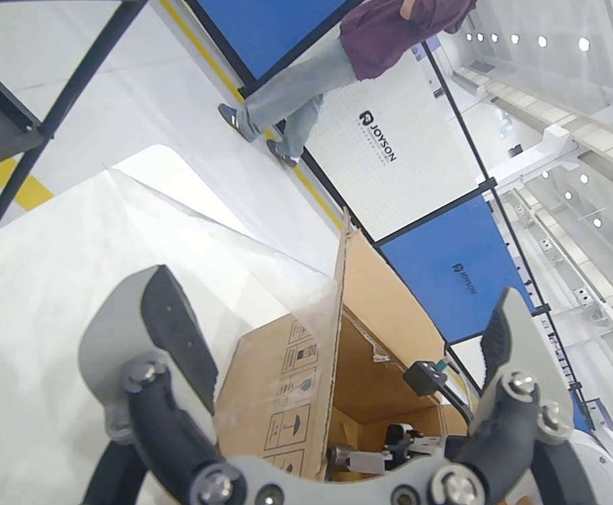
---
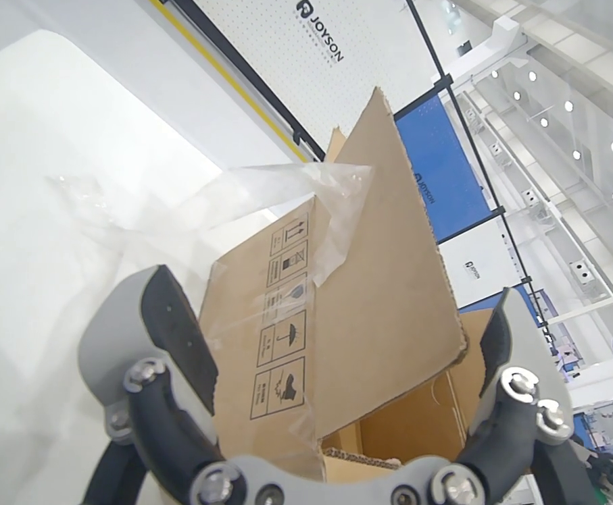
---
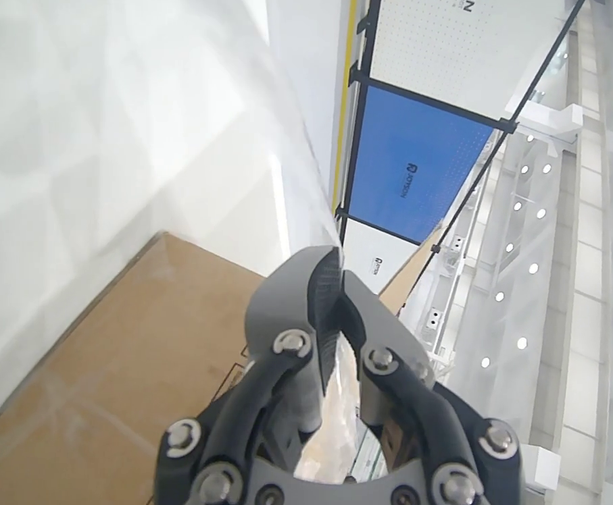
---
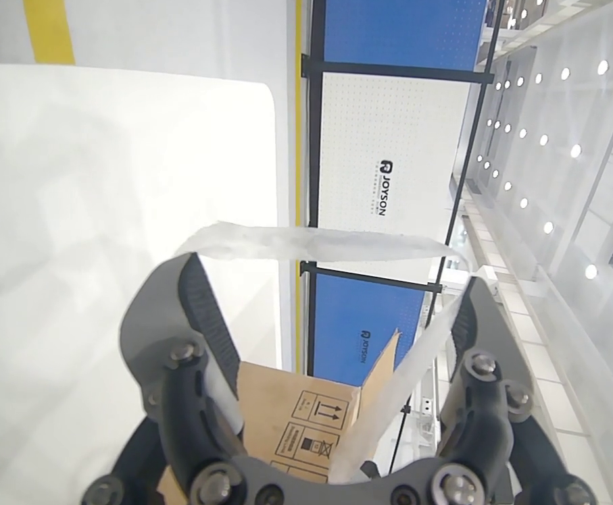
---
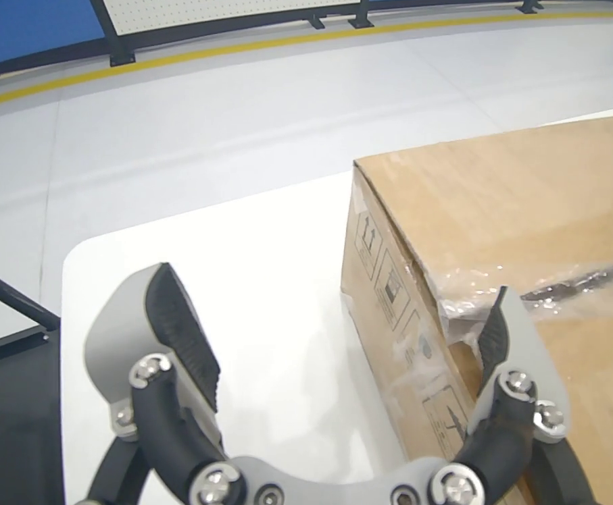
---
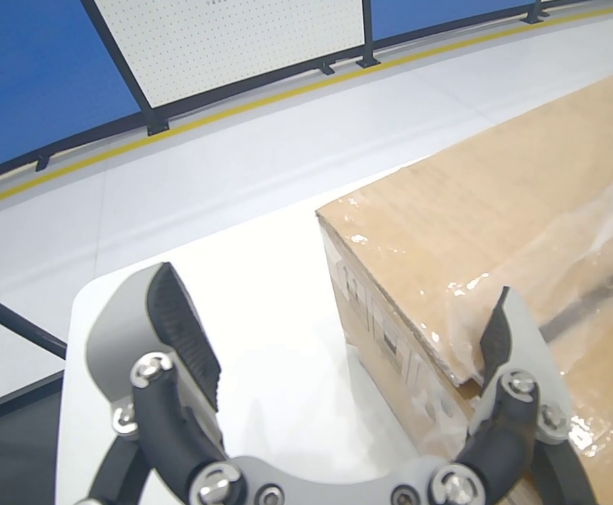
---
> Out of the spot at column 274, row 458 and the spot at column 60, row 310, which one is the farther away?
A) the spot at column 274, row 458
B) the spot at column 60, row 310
B
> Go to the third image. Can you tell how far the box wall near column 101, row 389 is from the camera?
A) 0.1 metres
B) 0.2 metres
B
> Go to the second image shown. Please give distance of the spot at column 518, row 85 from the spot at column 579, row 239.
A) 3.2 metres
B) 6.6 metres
A
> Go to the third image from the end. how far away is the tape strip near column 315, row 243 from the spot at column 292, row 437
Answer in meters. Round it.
0.2 metres.
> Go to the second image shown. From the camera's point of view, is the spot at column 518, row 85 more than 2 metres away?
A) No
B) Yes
B
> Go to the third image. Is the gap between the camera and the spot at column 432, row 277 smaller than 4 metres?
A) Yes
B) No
B
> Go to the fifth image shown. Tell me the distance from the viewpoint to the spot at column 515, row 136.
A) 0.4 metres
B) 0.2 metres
B
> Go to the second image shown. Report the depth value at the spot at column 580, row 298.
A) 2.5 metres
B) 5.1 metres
B
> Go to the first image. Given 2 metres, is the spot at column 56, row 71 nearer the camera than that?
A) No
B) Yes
B
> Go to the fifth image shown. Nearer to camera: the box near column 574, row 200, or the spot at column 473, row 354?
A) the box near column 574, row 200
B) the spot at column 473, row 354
B
